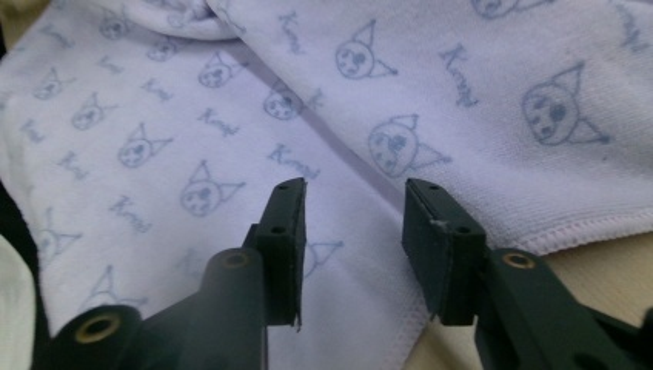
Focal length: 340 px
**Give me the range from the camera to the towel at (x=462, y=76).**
Around 12.5 cm

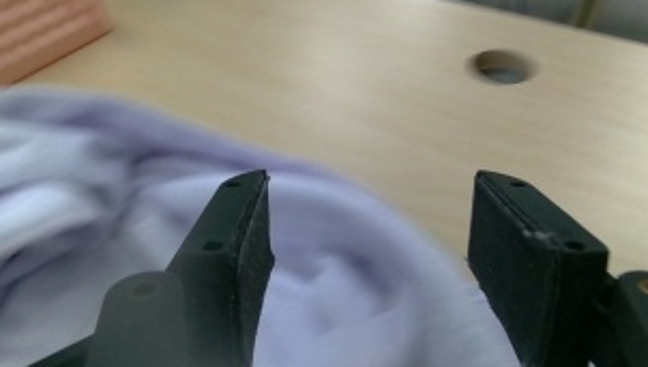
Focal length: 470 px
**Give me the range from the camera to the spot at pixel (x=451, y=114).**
Around 33.0 cm

